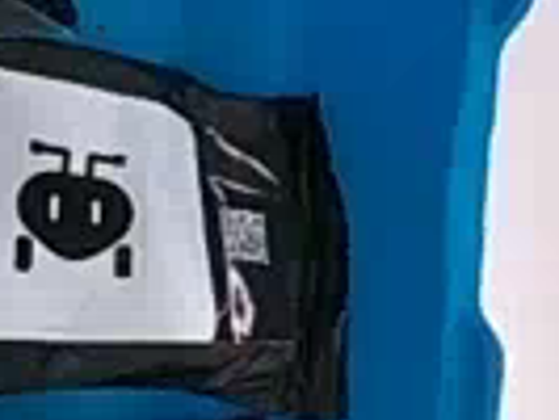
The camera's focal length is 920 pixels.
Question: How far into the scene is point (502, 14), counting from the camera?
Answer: approximately 9.2 inches

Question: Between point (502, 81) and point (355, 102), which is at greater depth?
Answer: point (502, 81)

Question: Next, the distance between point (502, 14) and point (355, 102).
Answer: approximately 1.8 inches

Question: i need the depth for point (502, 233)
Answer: approximately 13.6 inches

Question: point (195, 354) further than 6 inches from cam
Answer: yep

